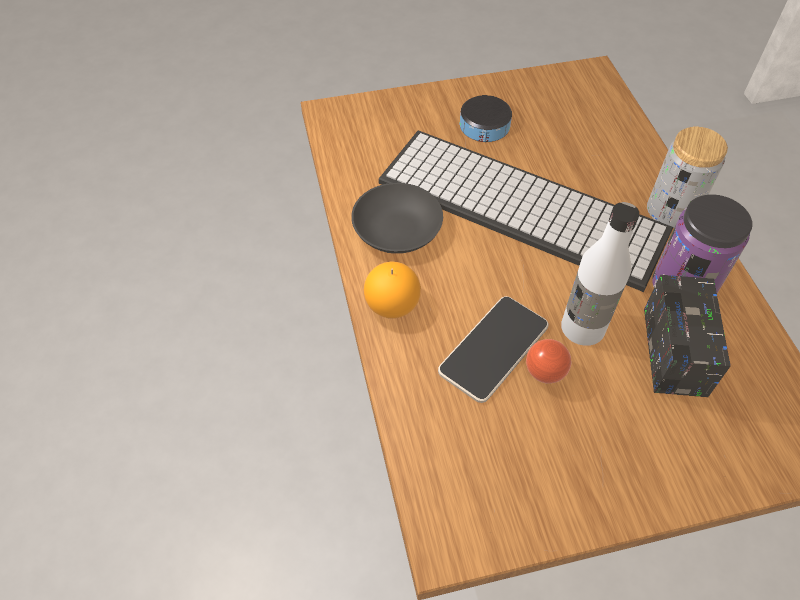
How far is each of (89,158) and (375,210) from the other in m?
1.381

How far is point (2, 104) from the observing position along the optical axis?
228.5cm

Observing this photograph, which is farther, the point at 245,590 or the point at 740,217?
the point at 245,590

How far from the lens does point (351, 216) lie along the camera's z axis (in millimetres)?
1073

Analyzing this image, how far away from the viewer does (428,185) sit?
3.716 ft

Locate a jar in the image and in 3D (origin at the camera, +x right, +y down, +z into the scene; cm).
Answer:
(706, 240), at (38.0, -7.4, 90.6)

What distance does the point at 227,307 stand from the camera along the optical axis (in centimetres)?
183.4

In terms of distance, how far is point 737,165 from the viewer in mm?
2130

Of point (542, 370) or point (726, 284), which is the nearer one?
point (542, 370)

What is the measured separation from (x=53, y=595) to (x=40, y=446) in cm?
33.5

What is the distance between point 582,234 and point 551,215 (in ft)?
0.180

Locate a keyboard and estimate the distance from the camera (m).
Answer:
(520,203), 1.115 m

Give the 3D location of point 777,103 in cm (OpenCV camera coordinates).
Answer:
(118.3, -61.6, 229.1)

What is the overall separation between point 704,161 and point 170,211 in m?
1.472

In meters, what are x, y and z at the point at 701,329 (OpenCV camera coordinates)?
(0.372, 0.036, 0.902)

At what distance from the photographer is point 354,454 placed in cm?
160.5

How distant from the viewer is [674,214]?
107.5cm

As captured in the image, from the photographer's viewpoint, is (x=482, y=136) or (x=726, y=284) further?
(x=482, y=136)

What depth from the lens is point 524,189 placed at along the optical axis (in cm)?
112.8
